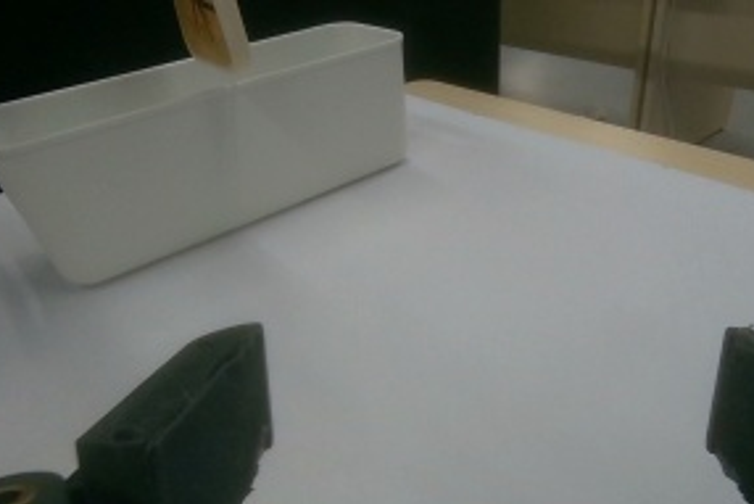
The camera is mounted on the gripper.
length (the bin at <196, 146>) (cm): 25.6
